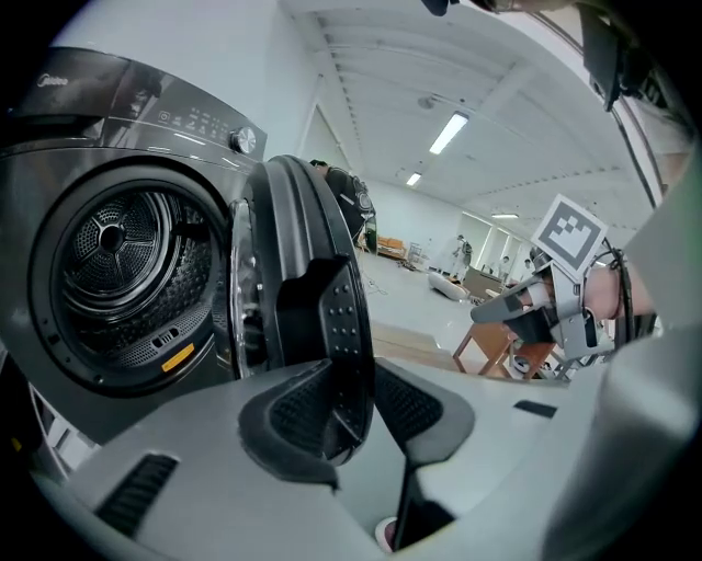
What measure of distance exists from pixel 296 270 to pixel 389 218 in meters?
6.035

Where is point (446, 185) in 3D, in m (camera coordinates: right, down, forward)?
(2.786, -2.747, 4.028)

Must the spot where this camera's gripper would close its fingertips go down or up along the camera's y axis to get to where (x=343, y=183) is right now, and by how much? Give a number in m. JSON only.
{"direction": "up", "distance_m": 0.961}

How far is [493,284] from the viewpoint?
358.1 centimetres

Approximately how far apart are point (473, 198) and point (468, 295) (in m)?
2.980

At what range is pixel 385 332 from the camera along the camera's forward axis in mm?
1337

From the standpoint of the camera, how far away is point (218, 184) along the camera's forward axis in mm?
263

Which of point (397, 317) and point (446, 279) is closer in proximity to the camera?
point (397, 317)

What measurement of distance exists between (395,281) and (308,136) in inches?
117.60

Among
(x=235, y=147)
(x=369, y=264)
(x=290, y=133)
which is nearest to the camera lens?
(x=235, y=147)

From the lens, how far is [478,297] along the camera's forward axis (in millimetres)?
3827

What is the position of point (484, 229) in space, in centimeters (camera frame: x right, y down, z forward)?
(487.2, -184.7, 495.0)

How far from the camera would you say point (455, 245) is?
5.352m

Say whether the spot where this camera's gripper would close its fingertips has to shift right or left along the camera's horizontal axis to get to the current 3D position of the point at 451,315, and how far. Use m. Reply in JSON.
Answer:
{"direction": "right", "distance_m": 1.665}

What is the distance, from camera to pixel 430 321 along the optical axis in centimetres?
206.0

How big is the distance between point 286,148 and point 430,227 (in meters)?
5.310

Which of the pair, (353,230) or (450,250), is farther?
(450,250)

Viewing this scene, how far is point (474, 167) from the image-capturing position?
100.90 inches

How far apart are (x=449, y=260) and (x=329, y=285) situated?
21.596 feet

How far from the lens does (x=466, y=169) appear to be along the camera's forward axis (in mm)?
2786

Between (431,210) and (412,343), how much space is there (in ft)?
17.868

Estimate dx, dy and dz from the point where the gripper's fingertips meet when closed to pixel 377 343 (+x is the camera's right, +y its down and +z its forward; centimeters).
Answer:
(17.9, 39.5, 99.6)

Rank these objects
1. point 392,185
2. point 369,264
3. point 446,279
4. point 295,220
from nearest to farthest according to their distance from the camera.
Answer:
point 295,220, point 446,279, point 369,264, point 392,185

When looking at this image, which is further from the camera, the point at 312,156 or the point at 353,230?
the point at 312,156

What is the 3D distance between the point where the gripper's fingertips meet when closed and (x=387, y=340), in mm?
1178

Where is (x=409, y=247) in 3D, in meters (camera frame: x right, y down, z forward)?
(2.108, -1.183, 5.704)

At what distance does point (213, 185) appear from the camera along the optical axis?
0.820 ft
